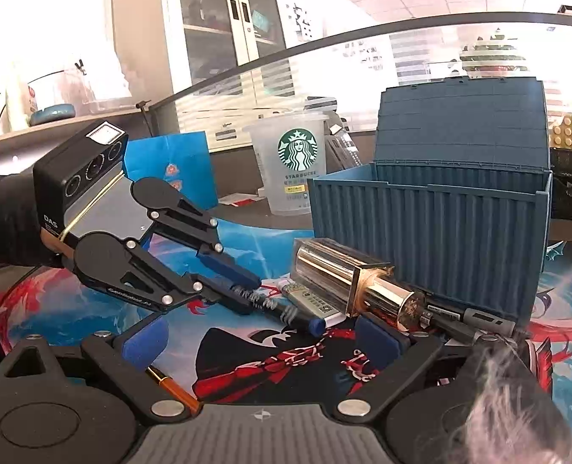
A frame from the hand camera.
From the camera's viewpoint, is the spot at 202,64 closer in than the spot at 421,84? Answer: No.
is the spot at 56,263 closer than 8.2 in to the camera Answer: No.
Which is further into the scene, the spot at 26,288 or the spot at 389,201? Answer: The spot at 26,288, by depth.
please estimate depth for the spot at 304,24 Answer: I'd estimate 94.0 in.
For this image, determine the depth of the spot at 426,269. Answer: Maybe 9.0 in.
